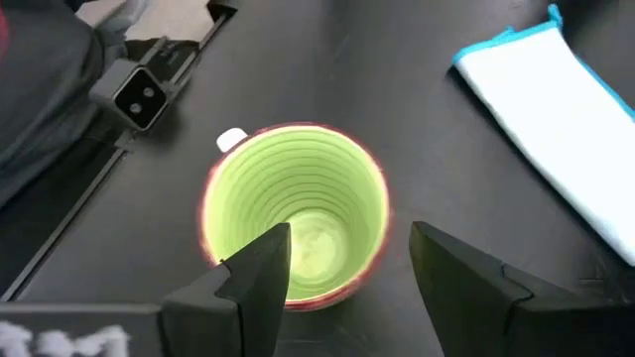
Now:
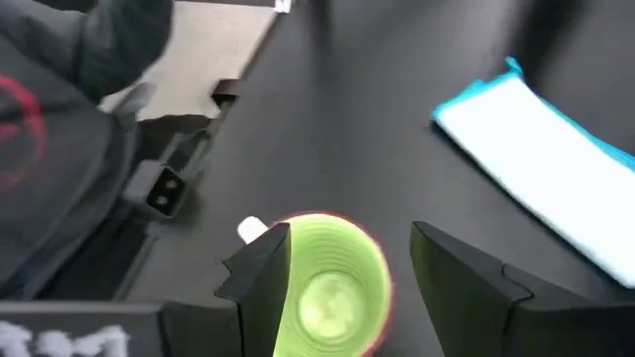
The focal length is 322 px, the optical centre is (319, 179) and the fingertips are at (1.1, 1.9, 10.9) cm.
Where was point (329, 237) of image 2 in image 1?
[320, 162]
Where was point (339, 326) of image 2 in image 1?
[320, 268]
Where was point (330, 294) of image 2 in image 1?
[315, 233]
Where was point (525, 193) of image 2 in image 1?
[540, 154]
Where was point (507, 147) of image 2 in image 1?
[530, 103]
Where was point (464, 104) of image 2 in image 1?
[492, 51]
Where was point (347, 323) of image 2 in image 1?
[328, 265]
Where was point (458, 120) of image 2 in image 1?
[482, 67]
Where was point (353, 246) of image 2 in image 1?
[347, 177]
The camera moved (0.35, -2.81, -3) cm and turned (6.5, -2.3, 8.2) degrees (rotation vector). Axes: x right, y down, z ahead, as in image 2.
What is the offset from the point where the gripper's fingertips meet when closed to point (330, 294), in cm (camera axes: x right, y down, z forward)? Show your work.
Match in image 1: (315, 233)
Lens distortion: small
With the camera's turn undone = (315, 233) rotated by (-6.5, 2.3, -8.2) degrees = (339, 270)
Shift in y = 270 − 294 = -24 px
Pixels from centre = 270 − 179 = 91 px
Depth = (focal length × move down − pixels from centre × move ahead) / shift = (322 × (-2.81) − 91 × (-3)) / (-24) = (-904.82 − (-273)) / (-24) = -631.82 / (-24) = 26.3 cm
Right of the camera = (x − centre x) × depth / focal length = (330 − 319) × 26.3 / 322 = 0.9 cm
Down from the camera = (y − centre y) × depth / focal length = (294 − 179) × 26.3 / 322 = 9.4 cm
Offset = (right, down, depth) − fingertips = (0.9, 9.4, 26.3) − (1.1, 1.9, 10.9) = (-0.2, 7.5, 15.4) cm
Would closing now pinch that exact spot? no
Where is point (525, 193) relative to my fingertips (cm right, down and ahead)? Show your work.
Match in image 1: (540, 154)
Lens distortion: small
With the camera's turn undone = (540, 154) rotated by (-6.5, 2.3, -8.2) degrees = (554, 157)
Shift in y = 157 − 193 = -36 px
Pixels from centre = 157 − 179 = -22 px
Depth = (focal length × move down − pixels from centre × move ahead) / shift = (322 × (-2.81) − (-22) × (-3)) / (-36) = (-904.82 − 66) / (-36) = -970.82 / (-36) = 27.0 cm
Right of the camera ≈ 17.5 cm
Down from the camera ≈ 1.2 cm
Offset = (right, down, depth) − fingertips = (17.5, 1.2, 27.0) − (1.1, 1.9, 10.9) = (16.4, -0.7, 16.1) cm
Would closing now pinch that exact spot? no
